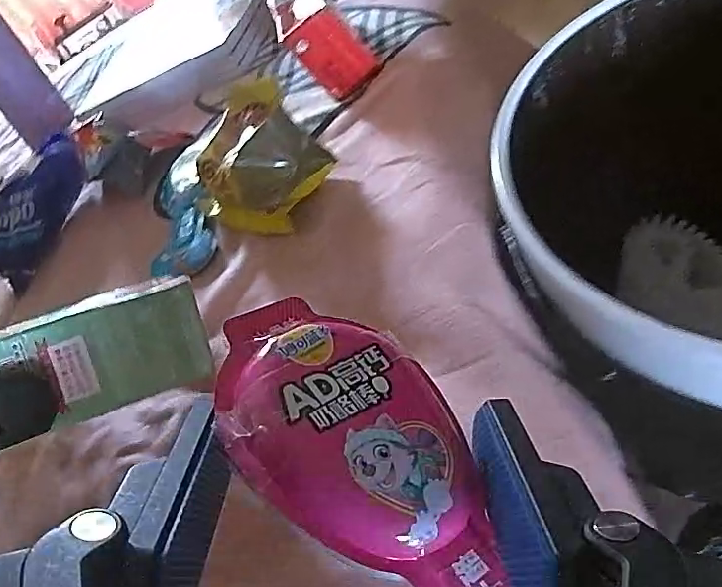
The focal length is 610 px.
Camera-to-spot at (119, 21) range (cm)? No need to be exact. 312 cm
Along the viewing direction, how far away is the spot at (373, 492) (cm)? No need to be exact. 10 cm
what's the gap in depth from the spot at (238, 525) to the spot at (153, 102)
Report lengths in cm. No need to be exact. 25 cm
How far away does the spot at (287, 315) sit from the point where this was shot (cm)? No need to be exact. 12 cm
